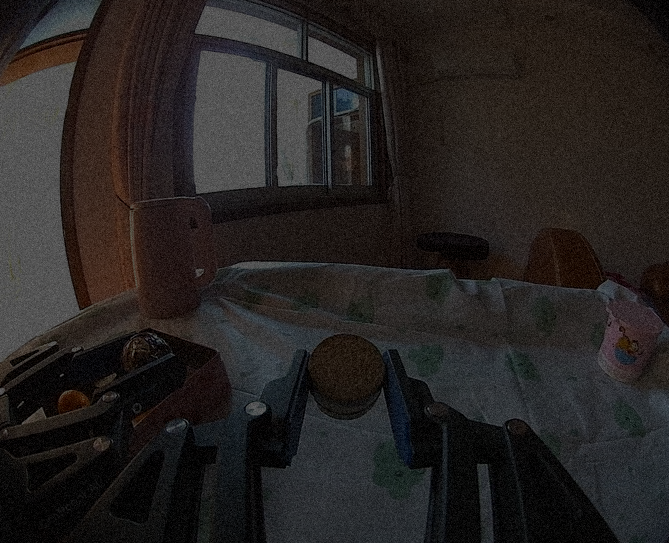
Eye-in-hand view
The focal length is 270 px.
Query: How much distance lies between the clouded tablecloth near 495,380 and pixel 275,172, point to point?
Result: approximately 1.55 m
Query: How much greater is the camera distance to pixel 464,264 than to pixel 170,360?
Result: approximately 1.87 m
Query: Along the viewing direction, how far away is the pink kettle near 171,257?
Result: approximately 0.42 m
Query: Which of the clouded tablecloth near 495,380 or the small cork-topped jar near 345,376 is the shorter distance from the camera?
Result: the small cork-topped jar
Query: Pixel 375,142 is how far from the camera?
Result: approximately 2.17 m
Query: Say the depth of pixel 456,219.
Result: approximately 2.28 m
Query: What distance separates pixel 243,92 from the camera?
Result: approximately 1.26 m
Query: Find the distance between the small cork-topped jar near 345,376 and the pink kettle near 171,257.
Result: approximately 0.44 m
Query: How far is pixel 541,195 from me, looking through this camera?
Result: approximately 1.72 m
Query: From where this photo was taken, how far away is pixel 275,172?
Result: approximately 1.51 m
